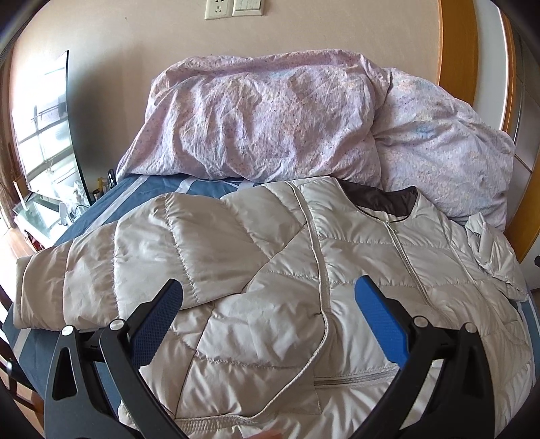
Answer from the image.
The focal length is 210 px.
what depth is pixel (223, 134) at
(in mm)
379 mm
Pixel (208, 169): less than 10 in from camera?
nope
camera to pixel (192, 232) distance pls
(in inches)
10 in
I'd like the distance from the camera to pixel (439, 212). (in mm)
359 mm
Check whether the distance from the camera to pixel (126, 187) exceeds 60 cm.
nope
